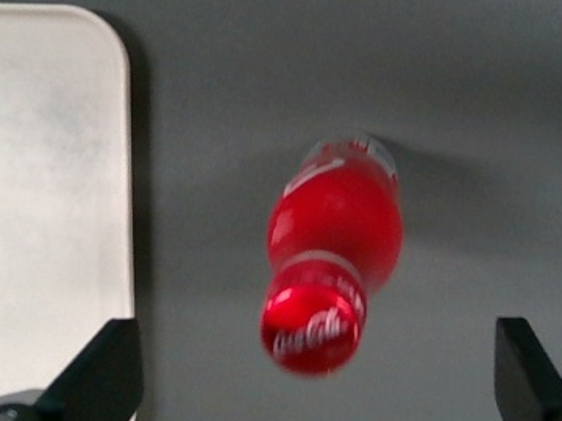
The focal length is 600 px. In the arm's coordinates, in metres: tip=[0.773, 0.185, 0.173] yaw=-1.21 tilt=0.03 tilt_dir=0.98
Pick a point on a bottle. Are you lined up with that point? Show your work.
Bottle: pixel (333, 239)
Where the gripper would land: (311, 330)
Gap right in the image ≈ 0.004 m
Gap up in the image ≈ 0.013 m
Image right, in the arm's axes = (cos(yaw), sin(yaw)) = (cos(-1.21), sin(-1.21)) = (0.353, -0.936)
Image up, in the arm's axes = (-sin(yaw), cos(yaw)) = (0.936, 0.353)
Move = gap right × image right + gap up × image up = 0.004 × (0.353, -0.936) + 0.013 × (0.936, 0.353) = (0.014, 0.001) m
Goal = tip + move = (0.773, 0.185) + (0.014, 0.001) = (0.787, 0.186) m
Length of the move = √(0.014² + 0.001²) = 0.014 m
Lined up (within 0.02 m)? 0.014 < 0.02, so yes
